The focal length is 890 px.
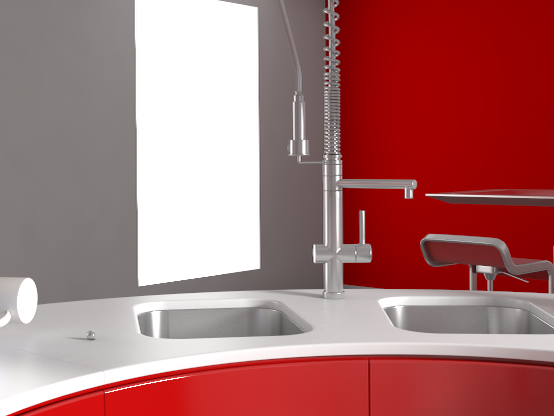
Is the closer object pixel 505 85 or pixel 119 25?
pixel 119 25

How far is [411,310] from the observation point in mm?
1976

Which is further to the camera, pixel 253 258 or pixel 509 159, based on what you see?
pixel 253 258

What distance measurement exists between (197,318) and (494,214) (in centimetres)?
525

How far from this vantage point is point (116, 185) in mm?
6007

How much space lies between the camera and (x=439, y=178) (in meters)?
7.13

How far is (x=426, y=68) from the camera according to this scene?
23.5 feet

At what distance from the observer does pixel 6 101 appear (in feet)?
17.4

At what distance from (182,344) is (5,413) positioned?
40cm

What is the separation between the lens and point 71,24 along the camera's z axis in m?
5.67

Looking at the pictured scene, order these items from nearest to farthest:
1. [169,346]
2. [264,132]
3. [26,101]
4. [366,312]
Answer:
[169,346] → [366,312] → [26,101] → [264,132]

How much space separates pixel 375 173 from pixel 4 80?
337 centimetres

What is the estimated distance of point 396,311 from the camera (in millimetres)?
1969

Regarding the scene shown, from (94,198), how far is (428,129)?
2816 millimetres

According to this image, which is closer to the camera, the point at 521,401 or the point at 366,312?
the point at 521,401

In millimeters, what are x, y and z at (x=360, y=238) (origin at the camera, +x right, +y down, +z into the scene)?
(181, 66, 1951)

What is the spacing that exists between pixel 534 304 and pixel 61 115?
14.1ft

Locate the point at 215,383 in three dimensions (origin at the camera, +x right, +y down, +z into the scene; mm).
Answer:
(-98, 277, 1404)

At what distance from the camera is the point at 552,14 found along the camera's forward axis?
6485 mm

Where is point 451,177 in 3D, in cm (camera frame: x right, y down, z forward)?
(136, -24, 706)

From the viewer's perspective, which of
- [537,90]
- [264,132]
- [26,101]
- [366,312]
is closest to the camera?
[366,312]

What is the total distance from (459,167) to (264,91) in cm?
165

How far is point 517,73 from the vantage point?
6.67 m
